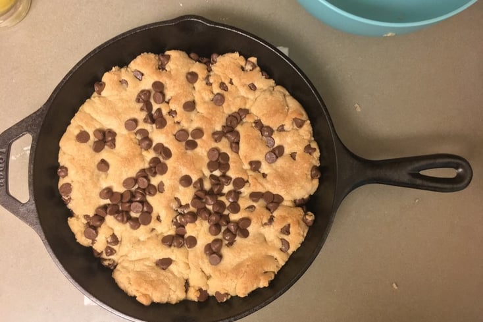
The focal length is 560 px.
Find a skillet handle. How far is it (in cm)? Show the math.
Location: (403, 172)
Endpoints: (340, 171), (472, 172)
Size in pixels = sqrt((472 - 340)^2 + (172 - 171)^2) = 132 px
Actual size: about 13.0 cm
Distance = focal length * actual size / size in pixels = 560 * 13.0 / 132 = 55.2 cm
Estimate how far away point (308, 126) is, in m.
0.59
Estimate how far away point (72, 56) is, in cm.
63.4
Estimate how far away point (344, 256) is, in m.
0.63
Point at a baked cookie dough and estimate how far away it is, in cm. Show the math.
Location: (190, 176)
Endpoints: (60, 145), (312, 216)
Size in pixels = sqrt((312 - 60)^2 + (216 - 145)^2) = 262 px
Actual size: about 27.4 cm
Distance = focal length * actual size / size in pixels = 560 * 27.4 / 262 = 58.6 cm
